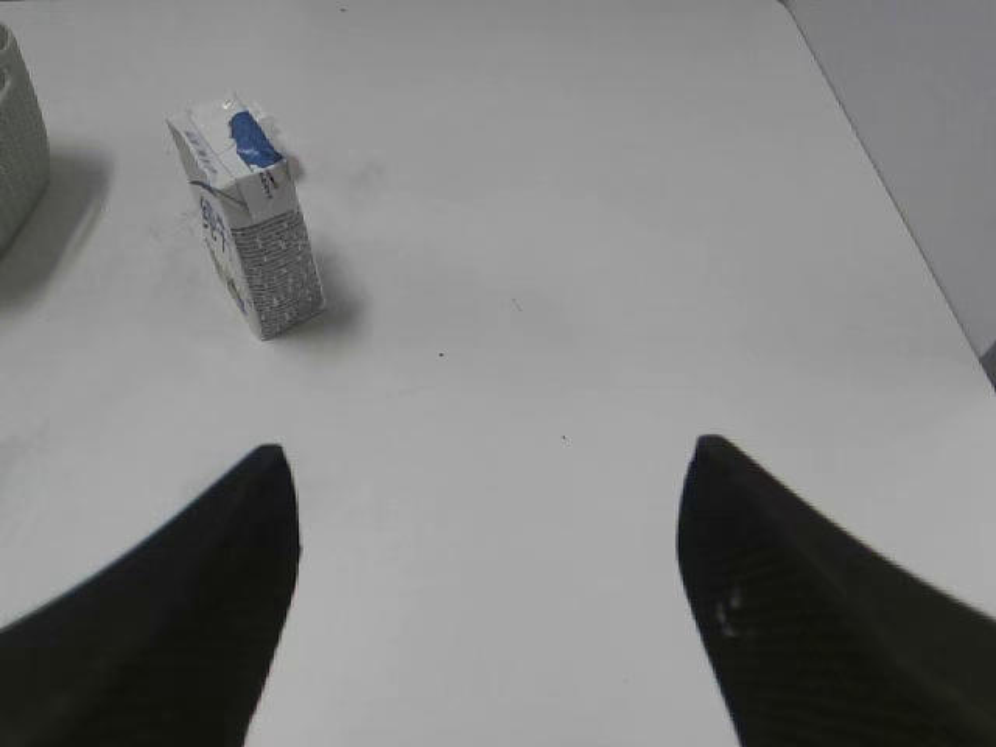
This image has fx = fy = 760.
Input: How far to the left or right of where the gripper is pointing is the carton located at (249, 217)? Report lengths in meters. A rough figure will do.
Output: Left by 0.10 m.
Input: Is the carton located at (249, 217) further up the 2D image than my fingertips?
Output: Yes.
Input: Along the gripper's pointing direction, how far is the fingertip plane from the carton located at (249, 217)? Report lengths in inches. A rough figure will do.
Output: 9 in.
